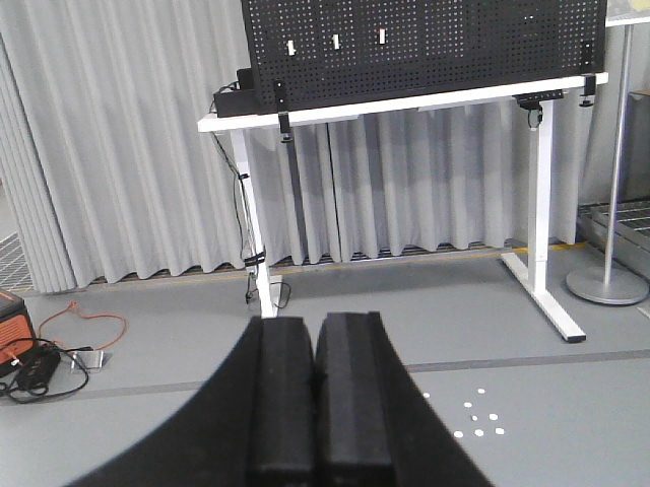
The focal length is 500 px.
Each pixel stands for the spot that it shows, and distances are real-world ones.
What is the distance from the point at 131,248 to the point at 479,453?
1772mm

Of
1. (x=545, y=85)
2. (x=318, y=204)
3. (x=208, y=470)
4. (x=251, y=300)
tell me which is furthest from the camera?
(x=318, y=204)

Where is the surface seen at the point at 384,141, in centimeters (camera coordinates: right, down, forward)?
(30.1, -35.0, 216.0)

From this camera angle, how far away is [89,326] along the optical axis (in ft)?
6.889

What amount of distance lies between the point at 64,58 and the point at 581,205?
7.930 ft

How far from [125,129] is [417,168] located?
1.311m

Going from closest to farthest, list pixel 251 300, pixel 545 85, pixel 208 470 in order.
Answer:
pixel 208 470 → pixel 545 85 → pixel 251 300

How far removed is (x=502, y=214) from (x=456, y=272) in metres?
0.358

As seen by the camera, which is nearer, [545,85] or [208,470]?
[208,470]

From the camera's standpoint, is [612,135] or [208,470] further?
[612,135]

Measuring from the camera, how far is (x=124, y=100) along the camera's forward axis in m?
2.174

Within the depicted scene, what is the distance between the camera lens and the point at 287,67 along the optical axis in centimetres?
142.0

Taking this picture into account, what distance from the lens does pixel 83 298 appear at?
2351 millimetres

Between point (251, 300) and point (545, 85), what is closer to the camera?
point (545, 85)

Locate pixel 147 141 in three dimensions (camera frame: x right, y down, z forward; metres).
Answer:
(-0.739, -0.363, 2.243)

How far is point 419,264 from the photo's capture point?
2.303 meters

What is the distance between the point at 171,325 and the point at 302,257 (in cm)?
66.5

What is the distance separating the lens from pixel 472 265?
2.232m

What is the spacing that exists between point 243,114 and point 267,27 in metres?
0.252

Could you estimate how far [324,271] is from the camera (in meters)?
2.354

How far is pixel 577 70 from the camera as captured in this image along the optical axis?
4.654 ft

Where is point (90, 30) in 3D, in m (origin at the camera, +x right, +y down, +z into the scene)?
(-0.921, -0.794, 2.089)

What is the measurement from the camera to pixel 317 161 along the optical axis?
2.205 meters
